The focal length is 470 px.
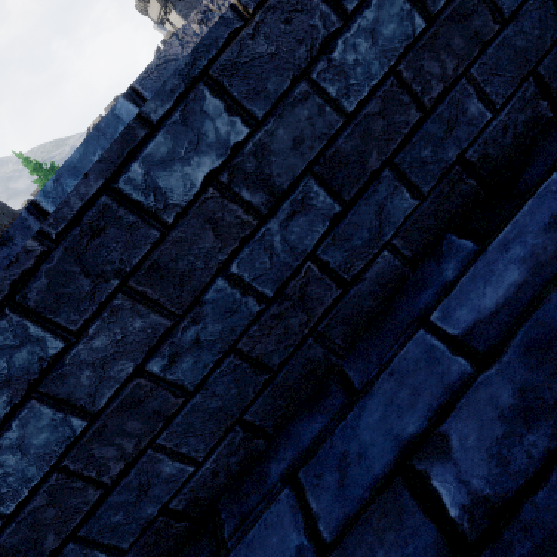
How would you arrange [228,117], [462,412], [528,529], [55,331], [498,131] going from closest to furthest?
1. [528,529]
2. [462,412]
3. [228,117]
4. [55,331]
5. [498,131]

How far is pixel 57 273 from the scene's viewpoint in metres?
1.29

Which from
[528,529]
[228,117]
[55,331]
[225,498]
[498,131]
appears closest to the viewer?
[528,529]

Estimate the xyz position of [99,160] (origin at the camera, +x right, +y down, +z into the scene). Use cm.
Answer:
(-43, -29, 122)

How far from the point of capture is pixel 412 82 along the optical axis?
1.33 metres

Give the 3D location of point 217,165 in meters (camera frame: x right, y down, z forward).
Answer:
(-0.16, -0.31, 1.29)

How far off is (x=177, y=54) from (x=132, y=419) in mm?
1040

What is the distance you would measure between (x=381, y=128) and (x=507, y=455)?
36.6 inches

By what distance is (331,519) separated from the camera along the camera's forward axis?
131 centimetres

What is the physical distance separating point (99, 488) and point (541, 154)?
1.74m

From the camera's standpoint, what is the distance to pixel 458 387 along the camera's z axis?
123 cm

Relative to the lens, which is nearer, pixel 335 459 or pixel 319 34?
pixel 319 34

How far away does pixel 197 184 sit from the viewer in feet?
4.25

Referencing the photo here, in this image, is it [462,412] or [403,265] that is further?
[403,265]

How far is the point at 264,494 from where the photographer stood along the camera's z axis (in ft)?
5.15

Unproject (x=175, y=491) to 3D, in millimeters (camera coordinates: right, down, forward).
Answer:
(-318, 680, 1648)

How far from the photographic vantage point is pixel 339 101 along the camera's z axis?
1304 mm

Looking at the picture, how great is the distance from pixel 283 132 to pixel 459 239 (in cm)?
67

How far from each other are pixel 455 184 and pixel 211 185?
2.61 ft

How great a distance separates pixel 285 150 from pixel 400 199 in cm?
41

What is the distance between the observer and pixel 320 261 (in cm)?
148

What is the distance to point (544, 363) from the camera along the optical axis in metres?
1.06

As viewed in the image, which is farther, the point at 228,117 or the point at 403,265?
the point at 403,265
